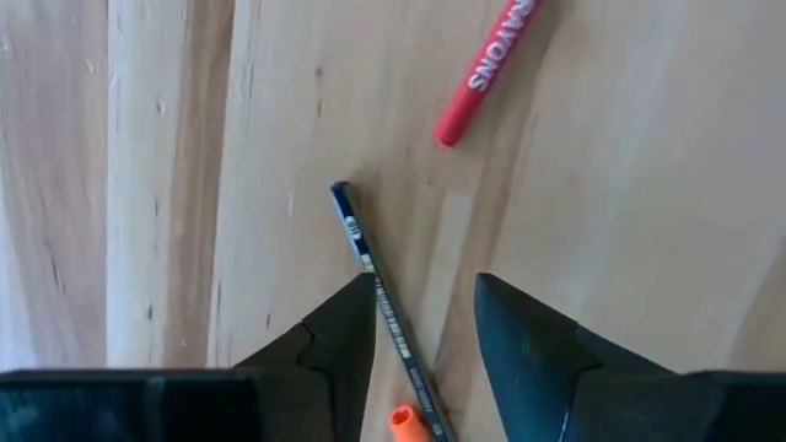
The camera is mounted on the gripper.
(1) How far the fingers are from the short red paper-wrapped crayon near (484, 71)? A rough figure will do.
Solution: 0.07 meters
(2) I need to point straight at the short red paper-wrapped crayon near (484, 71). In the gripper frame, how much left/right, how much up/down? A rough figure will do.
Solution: right by 0.02 meters; up by 0.06 meters
